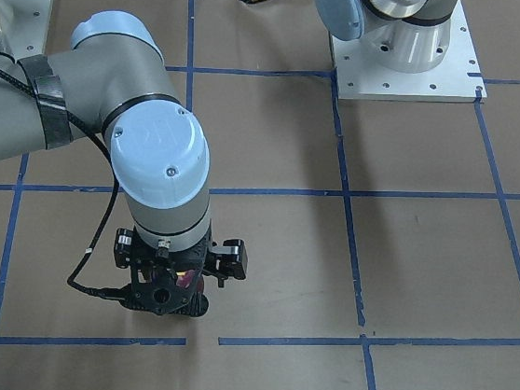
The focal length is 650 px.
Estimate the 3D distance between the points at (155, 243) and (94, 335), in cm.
28.6
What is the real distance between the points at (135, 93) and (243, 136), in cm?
50.0
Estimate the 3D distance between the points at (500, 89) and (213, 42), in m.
0.496
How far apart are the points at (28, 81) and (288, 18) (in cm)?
72.7
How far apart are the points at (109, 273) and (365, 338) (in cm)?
35.9
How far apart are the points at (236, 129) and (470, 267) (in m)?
0.413
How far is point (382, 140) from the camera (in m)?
1.039
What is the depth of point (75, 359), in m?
0.833
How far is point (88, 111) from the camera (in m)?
0.556
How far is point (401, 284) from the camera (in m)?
0.908
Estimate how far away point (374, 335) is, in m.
0.866
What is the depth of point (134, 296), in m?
0.630
